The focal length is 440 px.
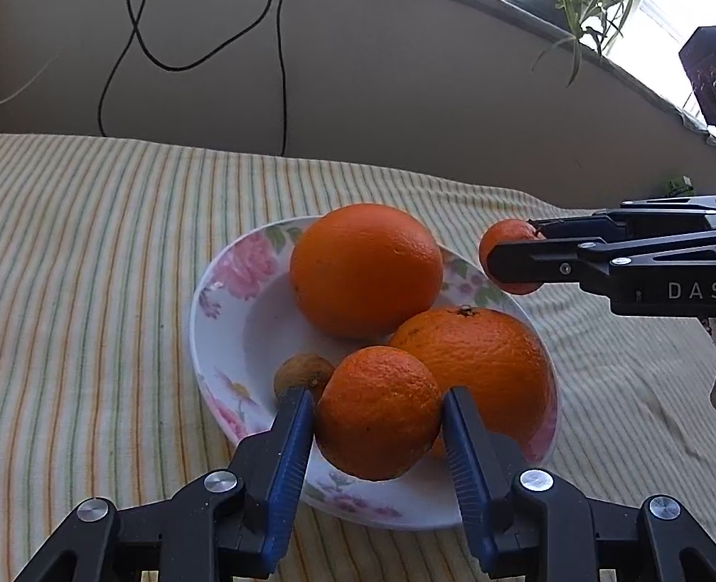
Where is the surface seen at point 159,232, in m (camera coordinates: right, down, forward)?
(-0.118, -0.034, 0.240)

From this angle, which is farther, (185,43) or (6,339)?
(185,43)

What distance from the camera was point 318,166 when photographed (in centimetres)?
34.7

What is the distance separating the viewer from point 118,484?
0.135 meters

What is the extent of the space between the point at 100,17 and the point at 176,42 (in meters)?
0.099

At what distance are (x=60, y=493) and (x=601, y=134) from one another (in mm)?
790

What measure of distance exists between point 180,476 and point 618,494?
22.4 centimetres

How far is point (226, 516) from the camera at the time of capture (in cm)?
7.1

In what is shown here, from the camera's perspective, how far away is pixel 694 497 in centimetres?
20.3

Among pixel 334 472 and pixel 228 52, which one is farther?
pixel 228 52

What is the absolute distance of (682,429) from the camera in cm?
24.8

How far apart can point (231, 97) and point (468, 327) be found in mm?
436

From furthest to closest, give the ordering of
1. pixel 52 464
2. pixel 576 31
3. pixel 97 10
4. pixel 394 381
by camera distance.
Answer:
pixel 576 31, pixel 97 10, pixel 52 464, pixel 394 381

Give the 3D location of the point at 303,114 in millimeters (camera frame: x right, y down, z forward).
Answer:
(-70, -220, 513)

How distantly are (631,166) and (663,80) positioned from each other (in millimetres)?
1219

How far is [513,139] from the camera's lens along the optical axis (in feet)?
1.950

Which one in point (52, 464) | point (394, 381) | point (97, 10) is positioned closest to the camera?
point (394, 381)

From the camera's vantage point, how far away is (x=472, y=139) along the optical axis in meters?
0.584

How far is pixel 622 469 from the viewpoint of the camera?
0.208 m

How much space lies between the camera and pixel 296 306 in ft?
0.715

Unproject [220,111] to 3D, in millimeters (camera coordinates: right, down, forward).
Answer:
(-167, -214, 476)

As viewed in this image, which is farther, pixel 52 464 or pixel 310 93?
pixel 310 93

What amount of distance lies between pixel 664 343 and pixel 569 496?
1.139 feet
